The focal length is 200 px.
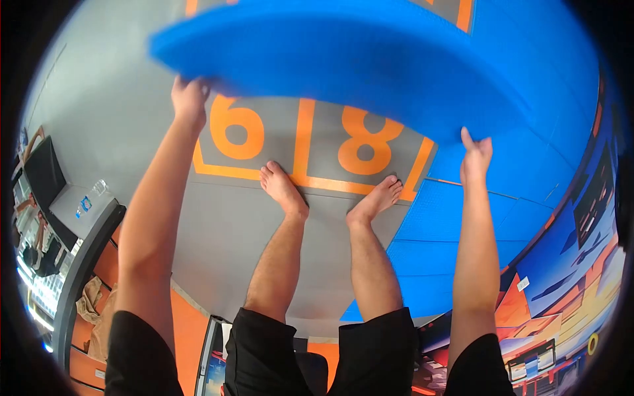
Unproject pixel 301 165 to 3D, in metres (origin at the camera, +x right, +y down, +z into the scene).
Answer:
(-0.063, -0.111, 0.629)

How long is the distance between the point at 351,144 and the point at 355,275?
364 mm

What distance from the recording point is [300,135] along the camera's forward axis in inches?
21.94

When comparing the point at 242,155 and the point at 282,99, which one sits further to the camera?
the point at 242,155

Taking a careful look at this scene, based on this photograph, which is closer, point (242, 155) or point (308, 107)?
point (308, 107)

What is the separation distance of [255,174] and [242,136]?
5.49 inches

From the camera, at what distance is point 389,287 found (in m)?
0.444

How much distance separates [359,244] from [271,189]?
0.329 m

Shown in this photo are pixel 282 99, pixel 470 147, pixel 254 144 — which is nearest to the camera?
pixel 470 147

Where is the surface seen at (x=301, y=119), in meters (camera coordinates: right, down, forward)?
(-0.055, -0.223, 0.523)

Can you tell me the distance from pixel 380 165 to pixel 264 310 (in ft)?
1.690

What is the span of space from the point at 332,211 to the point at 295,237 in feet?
3.014

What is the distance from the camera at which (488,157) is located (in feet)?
0.968

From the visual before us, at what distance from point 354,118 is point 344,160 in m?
0.134

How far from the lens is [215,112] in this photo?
0.499 m

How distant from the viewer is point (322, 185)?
676mm

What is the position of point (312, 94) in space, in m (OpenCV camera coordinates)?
(-0.024, -0.274, 0.475)

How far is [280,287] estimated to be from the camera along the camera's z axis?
0.446 m

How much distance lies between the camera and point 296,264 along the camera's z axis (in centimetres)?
53.9

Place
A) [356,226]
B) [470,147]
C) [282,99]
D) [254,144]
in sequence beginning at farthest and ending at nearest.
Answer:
[356,226] → [254,144] → [282,99] → [470,147]

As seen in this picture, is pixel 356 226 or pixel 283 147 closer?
pixel 283 147

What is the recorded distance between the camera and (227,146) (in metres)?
0.586

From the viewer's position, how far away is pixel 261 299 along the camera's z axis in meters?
0.400
